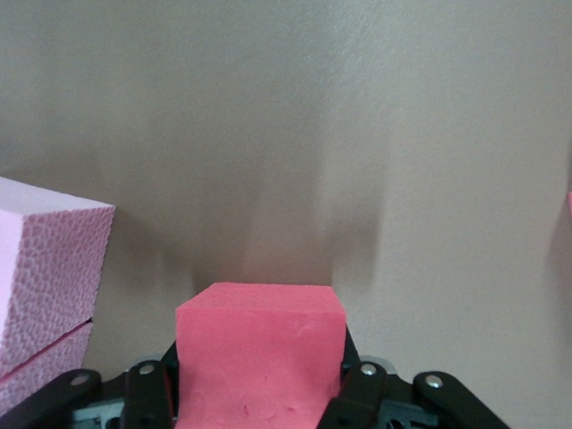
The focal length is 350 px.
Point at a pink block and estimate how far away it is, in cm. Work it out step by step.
Location: (261, 346)
Opposite edges: (179, 356), (342, 356)
Size in pixels = 342 - 179 = 163 px
Physical size ≈ 5.6 cm
Depth = focal length × physical size / size in pixels = 350 × 5.6 / 163 = 12.0 cm
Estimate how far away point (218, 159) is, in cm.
17.0
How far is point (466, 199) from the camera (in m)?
0.175
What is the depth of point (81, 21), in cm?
16.3
